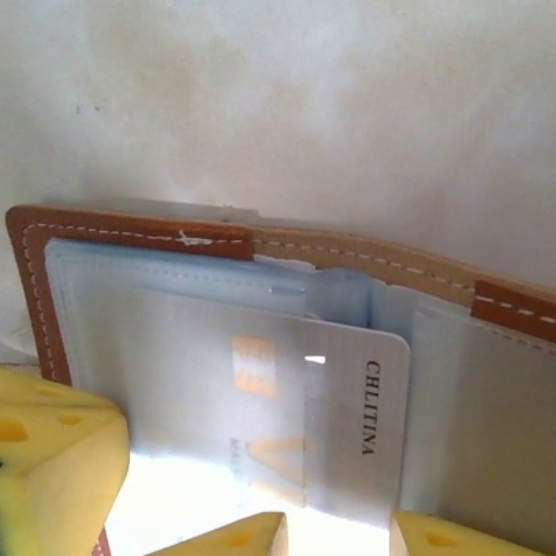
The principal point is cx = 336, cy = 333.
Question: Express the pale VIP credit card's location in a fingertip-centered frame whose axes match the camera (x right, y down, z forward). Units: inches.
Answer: (-0.4, -0.9, 0.1)

